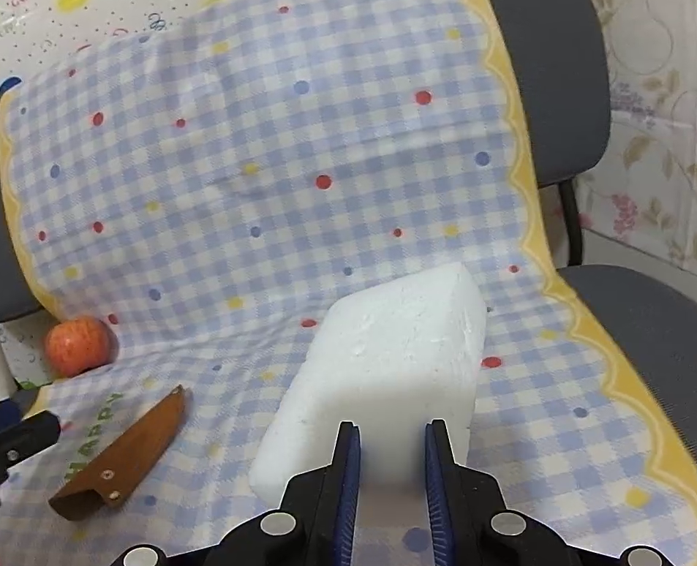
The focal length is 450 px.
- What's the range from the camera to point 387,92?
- Depth: 0.415 metres.
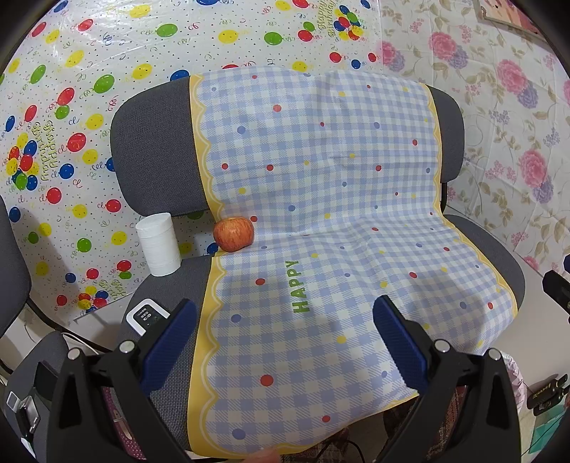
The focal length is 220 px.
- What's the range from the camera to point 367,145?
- Depth: 0.418 metres.
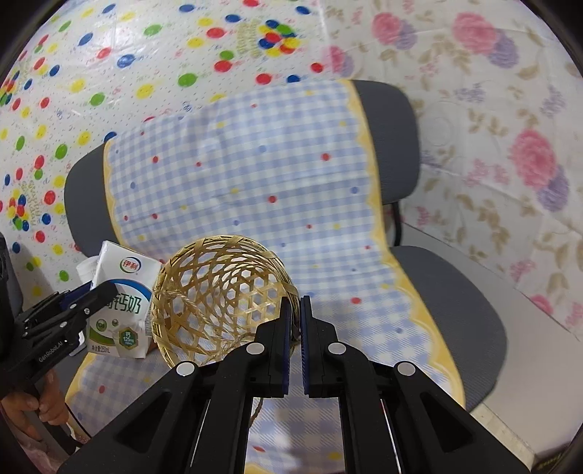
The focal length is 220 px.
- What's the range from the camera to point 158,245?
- Depth: 0.434 metres.
